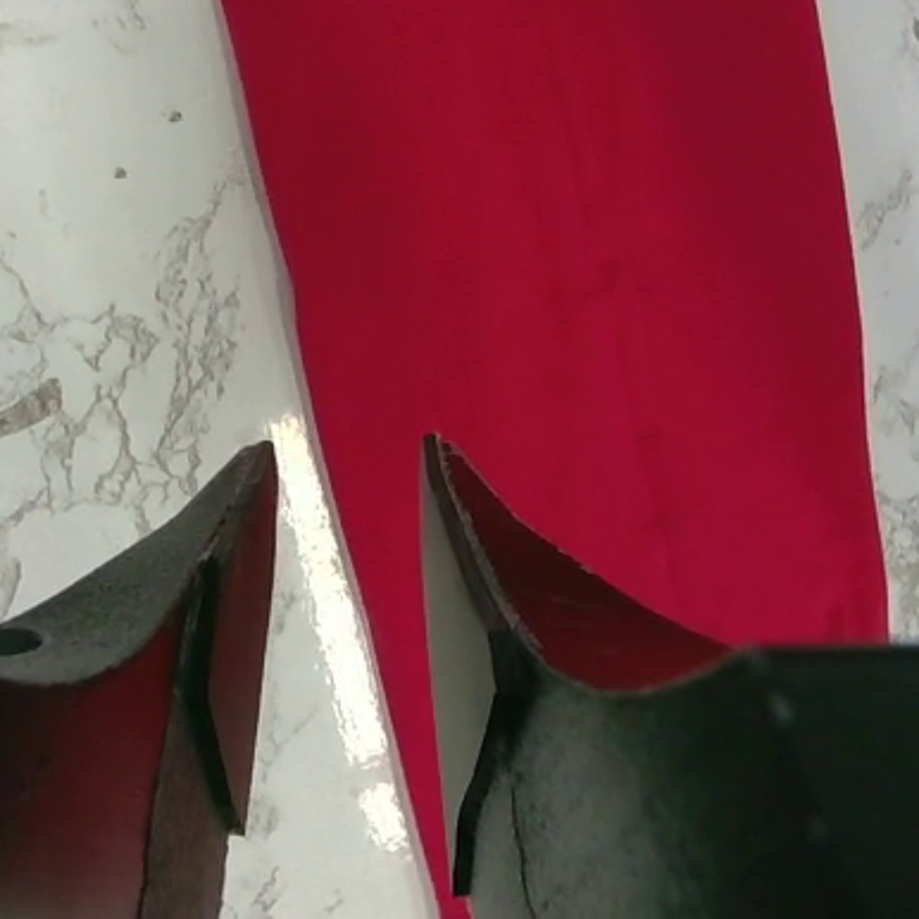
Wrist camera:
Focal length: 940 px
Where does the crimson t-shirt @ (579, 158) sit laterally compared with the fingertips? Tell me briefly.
Estimate: 7.3 centimetres to the right.
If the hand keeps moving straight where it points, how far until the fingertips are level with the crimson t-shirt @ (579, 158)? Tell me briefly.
Approximately 15.3 centimetres.
